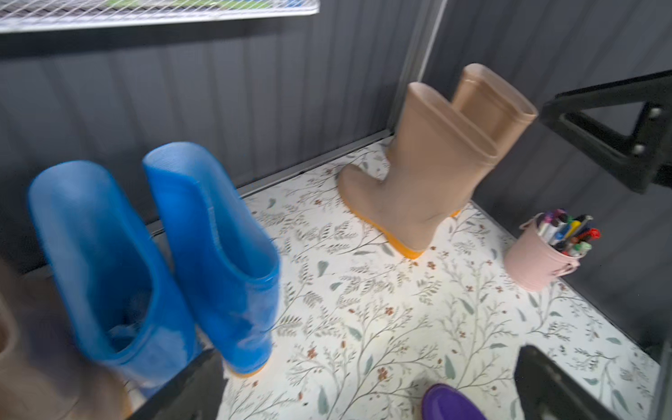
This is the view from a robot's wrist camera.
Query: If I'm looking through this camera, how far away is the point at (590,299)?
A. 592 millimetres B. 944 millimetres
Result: A.
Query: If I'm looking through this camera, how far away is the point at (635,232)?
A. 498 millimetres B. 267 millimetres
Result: A.
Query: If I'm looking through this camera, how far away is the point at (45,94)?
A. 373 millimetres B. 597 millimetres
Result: A.
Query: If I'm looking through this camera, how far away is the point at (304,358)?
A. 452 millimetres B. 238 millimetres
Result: A.
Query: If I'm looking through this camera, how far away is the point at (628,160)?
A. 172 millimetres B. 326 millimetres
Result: A.
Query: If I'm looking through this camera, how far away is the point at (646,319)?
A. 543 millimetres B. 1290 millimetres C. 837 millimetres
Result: A.
